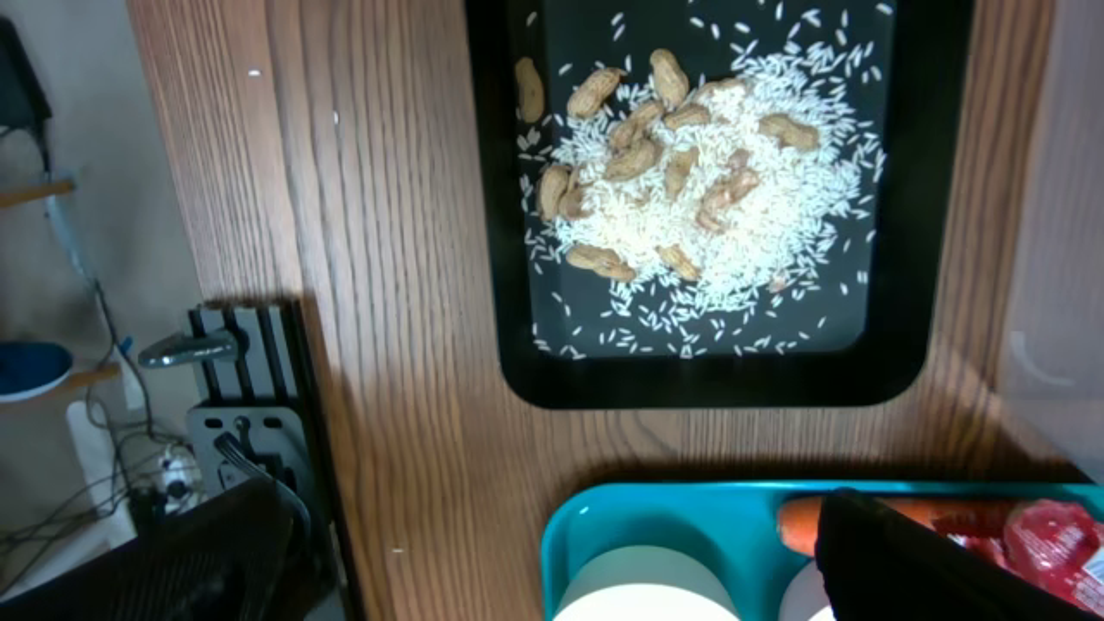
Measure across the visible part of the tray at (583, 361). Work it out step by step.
Physical size ~ 18.8 cm
Edge pixels: (487, 204), (946, 204)
Size in pixels = 946 - 487 = 459 px
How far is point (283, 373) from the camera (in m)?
0.301
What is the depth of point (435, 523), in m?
0.343
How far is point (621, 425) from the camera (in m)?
0.309
